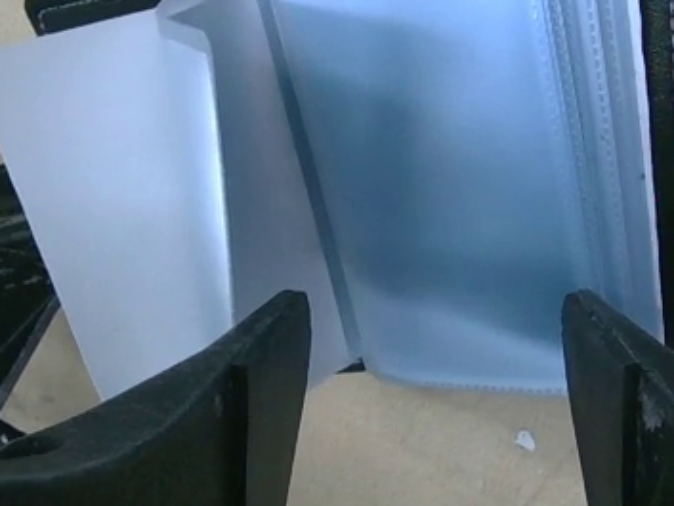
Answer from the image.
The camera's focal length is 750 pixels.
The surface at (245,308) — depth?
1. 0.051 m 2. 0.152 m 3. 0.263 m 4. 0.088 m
2. 0.152 m
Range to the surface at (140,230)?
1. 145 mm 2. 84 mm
1. 145 mm
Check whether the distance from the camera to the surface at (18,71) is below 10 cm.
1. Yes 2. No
2. No
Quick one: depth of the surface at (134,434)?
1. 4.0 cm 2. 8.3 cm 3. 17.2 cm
2. 8.3 cm
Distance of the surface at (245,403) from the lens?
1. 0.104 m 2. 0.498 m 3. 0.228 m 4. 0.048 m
1. 0.104 m
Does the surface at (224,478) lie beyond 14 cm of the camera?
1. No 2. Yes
1. No
